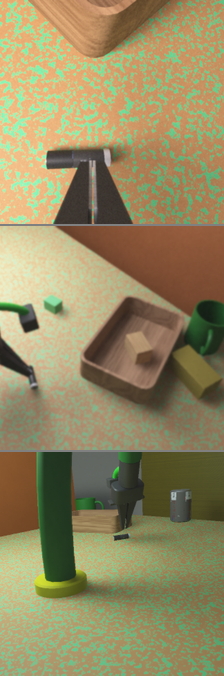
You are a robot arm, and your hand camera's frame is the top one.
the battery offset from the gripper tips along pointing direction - 1.7 centimetres.
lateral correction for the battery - Left.
